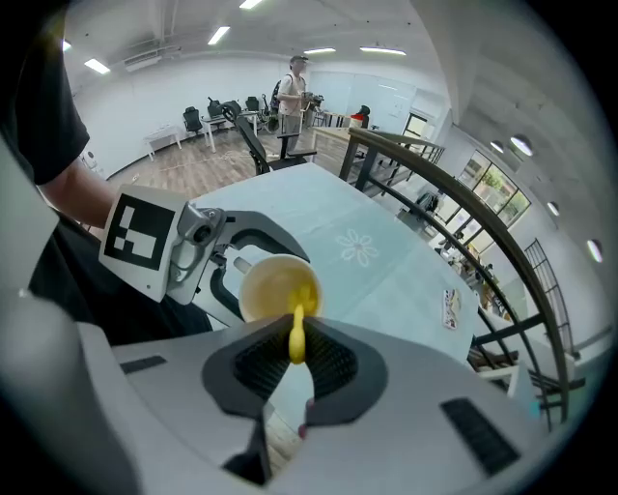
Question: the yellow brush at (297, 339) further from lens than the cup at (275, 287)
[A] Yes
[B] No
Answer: [B]

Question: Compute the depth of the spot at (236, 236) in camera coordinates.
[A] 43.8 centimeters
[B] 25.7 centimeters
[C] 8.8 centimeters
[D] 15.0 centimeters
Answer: [D]

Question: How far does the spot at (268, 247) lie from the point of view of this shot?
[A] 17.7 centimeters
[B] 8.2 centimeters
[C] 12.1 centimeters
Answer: [A]

